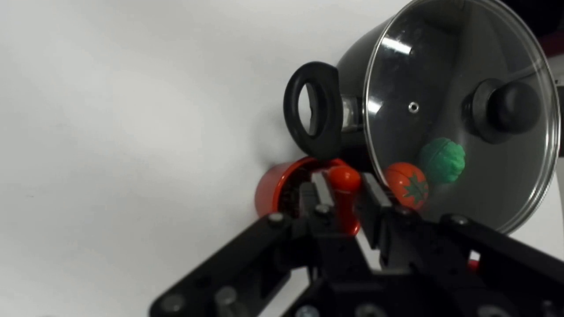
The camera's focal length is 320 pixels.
(1) Could you tell me how long the handle at pixel (316,75) is in the real world?
1. 15 cm
2. 31 cm
3. 4 cm
4. 8 cm
Solution: 4
(2) At what distance from the camera does the handle at pixel (316,75) appear?
1. 12 cm
2. 26 cm
3. 6 cm
Solution: 2
